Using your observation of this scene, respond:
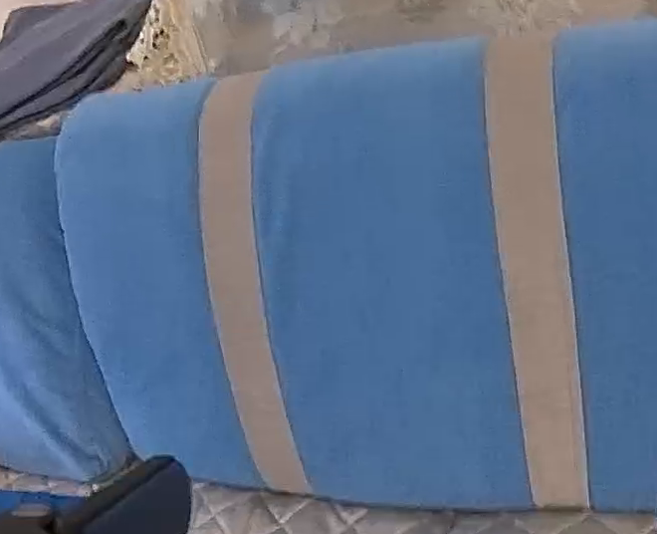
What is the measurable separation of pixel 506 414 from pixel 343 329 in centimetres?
12.3

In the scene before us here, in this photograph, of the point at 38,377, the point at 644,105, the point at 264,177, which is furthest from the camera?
the point at 38,377

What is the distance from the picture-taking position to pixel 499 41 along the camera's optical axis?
42.8 centimetres

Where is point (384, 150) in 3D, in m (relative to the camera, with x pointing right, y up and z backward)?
(0.034, 0.071, -0.448)

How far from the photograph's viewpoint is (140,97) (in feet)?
1.81

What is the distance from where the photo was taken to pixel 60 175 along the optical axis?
22.49 inches

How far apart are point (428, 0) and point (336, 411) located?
0.30 metres

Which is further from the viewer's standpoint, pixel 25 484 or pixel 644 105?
pixel 25 484

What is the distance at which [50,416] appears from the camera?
635 millimetres

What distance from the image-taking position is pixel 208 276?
0.53 meters

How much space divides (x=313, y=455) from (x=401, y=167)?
0.792ft

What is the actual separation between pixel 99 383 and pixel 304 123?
29.7 cm

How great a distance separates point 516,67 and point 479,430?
0.24 meters

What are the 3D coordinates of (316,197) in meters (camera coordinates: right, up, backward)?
(-0.008, 0.044, -0.473)

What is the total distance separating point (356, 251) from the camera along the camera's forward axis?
47.1 centimetres

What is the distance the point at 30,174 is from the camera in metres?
0.58

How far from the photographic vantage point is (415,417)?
50.0cm

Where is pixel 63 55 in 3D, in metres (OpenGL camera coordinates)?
(-0.253, 0.197, -0.640)

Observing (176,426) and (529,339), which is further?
(176,426)

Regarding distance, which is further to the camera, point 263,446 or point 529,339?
point 263,446

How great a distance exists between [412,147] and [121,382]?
0.32 m

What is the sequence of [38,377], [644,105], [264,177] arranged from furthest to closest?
[38,377]
[264,177]
[644,105]

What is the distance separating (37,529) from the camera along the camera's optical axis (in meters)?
0.09
